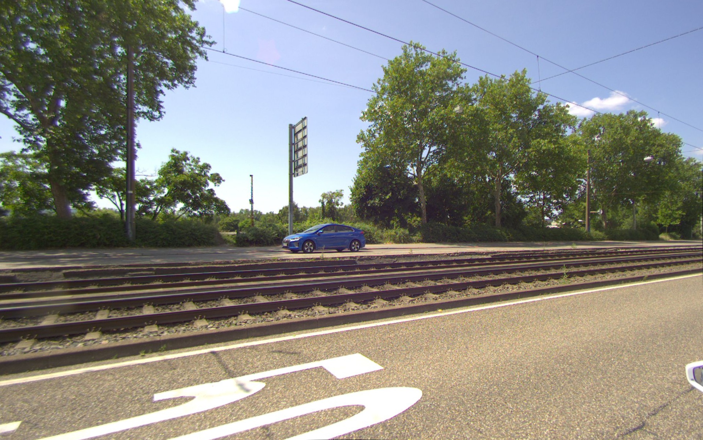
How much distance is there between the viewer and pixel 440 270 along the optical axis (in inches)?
409

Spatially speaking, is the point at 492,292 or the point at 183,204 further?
the point at 183,204

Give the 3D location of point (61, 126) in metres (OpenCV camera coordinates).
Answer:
(-13.72, -4.31, 16.89)

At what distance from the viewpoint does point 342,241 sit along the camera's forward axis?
18633mm

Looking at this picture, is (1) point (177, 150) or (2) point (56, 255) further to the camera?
(1) point (177, 150)

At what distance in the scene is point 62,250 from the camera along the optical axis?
15.0m

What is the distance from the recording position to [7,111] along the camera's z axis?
1810 centimetres

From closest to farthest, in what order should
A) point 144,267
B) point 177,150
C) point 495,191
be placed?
point 144,267 < point 177,150 < point 495,191

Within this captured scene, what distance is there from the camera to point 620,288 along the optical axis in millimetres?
8638

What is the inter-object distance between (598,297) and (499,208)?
31990mm

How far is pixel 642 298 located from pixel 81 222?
73.6 ft

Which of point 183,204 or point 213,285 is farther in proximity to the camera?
point 183,204

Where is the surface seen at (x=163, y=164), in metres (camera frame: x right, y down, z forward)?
(-14.59, -4.27, 27.49)

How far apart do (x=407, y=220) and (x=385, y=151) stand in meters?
7.65

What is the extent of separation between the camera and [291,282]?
315 inches

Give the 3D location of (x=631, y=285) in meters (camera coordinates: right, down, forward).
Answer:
(6.94, 1.51, 9.03)

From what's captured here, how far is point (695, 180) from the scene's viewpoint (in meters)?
63.2

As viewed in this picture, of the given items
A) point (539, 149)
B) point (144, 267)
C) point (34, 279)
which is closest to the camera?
point (34, 279)

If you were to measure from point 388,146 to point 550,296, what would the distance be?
25.7 metres

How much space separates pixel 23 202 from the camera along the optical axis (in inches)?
808

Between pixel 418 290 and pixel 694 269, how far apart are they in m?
11.2

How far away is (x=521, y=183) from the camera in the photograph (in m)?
43.0

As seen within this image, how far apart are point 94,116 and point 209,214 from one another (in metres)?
12.9
